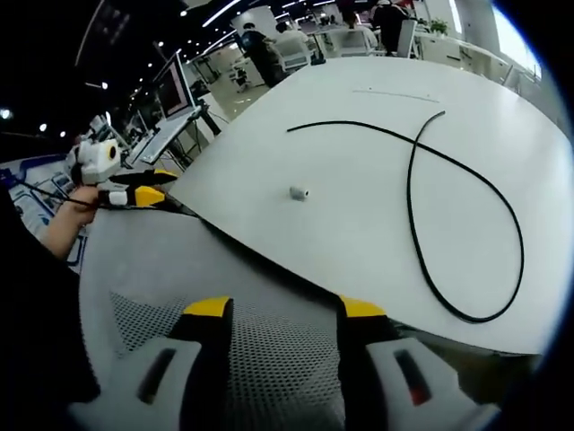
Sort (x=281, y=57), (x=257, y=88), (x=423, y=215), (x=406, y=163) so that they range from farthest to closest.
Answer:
(x=257, y=88) → (x=281, y=57) → (x=406, y=163) → (x=423, y=215)

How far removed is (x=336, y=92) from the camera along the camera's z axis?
52.9cm

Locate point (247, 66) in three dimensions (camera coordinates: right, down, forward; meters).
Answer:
(-0.873, -3.317, 3.138)

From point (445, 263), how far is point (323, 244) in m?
0.182

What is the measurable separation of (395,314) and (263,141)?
0.497 metres

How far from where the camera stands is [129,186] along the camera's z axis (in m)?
0.223

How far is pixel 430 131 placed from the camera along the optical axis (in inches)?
11.85

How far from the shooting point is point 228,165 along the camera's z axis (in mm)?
495

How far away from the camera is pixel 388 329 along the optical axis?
6.8 cm

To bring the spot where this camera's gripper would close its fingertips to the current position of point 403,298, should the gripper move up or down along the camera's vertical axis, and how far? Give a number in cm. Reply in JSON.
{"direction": "down", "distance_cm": 3.8}

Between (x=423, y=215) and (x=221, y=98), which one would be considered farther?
(x=221, y=98)

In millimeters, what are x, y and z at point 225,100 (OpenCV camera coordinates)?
(-1545, -2922, 3888)

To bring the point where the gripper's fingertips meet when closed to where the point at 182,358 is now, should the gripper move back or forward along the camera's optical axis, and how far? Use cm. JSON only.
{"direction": "back", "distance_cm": 7.8}

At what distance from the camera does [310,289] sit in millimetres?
250

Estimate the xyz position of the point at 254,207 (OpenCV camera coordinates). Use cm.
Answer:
(-6.5, -1.9, 36.4)

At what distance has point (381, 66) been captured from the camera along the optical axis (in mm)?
580

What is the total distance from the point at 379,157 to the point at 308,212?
17.5cm

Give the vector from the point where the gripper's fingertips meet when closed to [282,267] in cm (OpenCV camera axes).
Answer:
(-1.2, 1.3, 15.3)

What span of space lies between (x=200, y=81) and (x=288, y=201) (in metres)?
6.160

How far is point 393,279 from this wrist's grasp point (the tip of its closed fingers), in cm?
15.4

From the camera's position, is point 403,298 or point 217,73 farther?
point 217,73

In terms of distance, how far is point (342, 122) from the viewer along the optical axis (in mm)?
413

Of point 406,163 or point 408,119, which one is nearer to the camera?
point 406,163

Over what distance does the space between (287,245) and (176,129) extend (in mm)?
541

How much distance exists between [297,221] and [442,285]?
0.243 m

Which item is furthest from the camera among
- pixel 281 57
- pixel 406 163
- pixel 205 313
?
pixel 281 57

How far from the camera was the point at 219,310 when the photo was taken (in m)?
0.088
